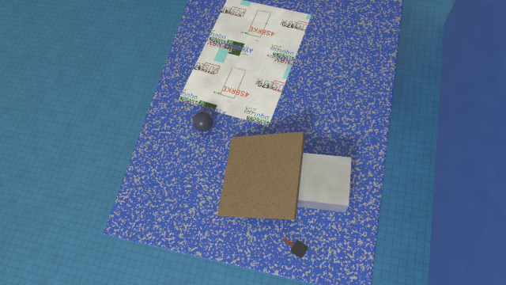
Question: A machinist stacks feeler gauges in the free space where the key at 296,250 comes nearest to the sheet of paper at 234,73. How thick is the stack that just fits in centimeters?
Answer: 22.6

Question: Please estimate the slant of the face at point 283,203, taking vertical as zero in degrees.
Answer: 68

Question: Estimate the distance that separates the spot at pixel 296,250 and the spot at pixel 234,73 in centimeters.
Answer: 39.9

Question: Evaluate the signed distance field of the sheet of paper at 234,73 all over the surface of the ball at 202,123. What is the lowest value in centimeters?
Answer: 2.2

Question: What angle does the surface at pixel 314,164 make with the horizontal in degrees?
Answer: 0

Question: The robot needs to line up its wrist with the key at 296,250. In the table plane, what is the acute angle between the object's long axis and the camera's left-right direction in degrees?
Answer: 34

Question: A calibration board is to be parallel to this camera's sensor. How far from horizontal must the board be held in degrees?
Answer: 23

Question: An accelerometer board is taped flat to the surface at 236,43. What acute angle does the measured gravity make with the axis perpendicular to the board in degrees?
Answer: 0

